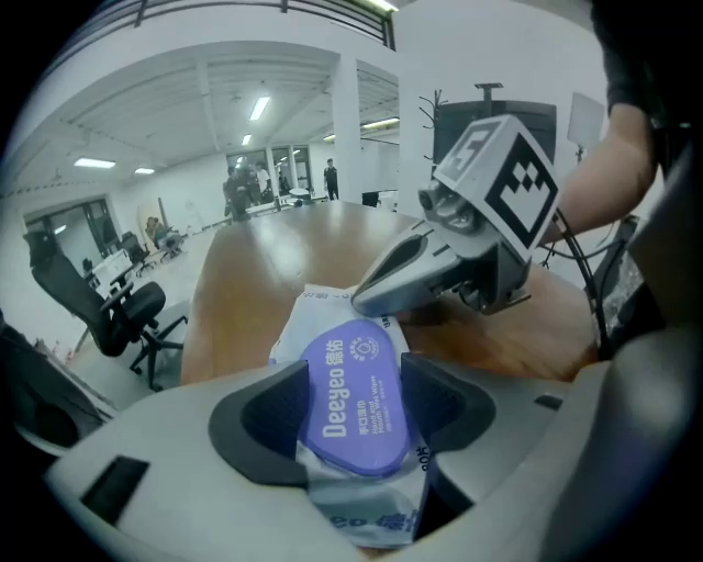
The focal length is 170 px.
Input: How distant is the point at (399, 263) from the closed lid at (354, 379) in centimeters?
Output: 11.4 cm
Input: how far is the point at (234, 182) from the point at (356, 270) in real life
[centimeters]
Output: 475.6 cm
Input: Along the viewing direction, how far away is the closed lid at (354, 379) in centimeters?
Output: 10.8 cm
Input: What is the depth value of the point at (347, 249) in centimeters?
Output: 32.8 cm
Input: What is the direct line distance between the point at (387, 319) and the point at (232, 305) in centimeters?
Output: 21.0 cm
